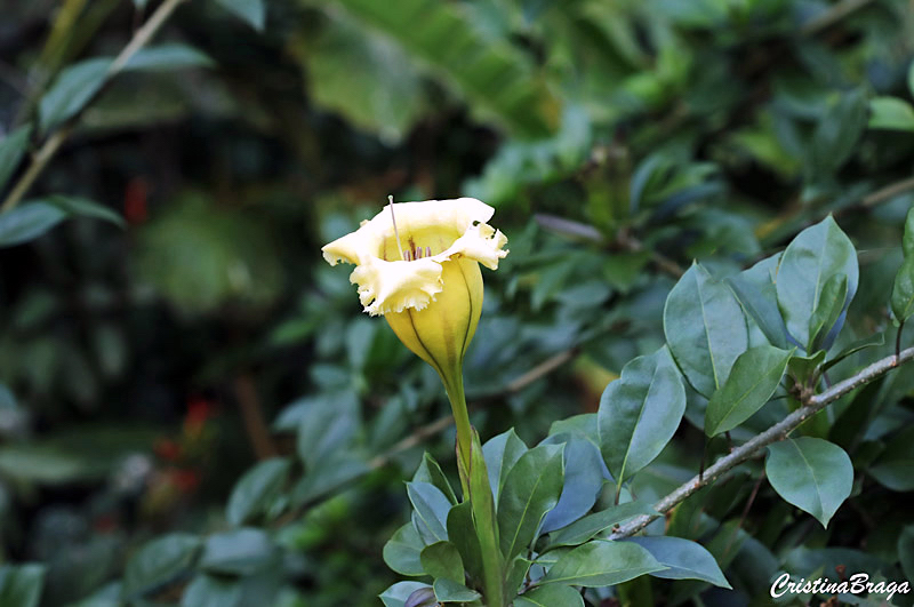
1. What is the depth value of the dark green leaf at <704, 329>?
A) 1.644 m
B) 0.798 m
B
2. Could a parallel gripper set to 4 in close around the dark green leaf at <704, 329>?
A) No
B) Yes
B
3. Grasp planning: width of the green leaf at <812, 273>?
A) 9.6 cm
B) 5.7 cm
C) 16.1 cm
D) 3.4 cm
B
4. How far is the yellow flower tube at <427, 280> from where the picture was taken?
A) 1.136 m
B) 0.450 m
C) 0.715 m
C
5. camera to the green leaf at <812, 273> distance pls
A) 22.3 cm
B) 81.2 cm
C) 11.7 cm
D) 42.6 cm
B
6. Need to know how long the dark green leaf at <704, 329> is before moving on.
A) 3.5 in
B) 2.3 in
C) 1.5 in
A
